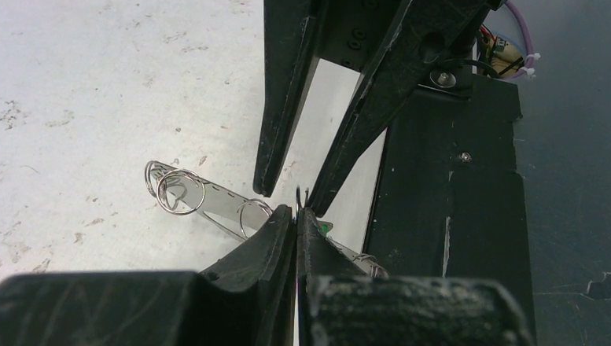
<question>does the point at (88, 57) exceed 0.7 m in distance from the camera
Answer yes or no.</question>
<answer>No.</answer>
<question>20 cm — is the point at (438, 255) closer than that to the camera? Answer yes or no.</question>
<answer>No.</answer>
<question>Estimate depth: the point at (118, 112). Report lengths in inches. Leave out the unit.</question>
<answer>13.1</answer>
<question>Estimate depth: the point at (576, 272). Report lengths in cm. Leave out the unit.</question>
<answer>27.7</answer>
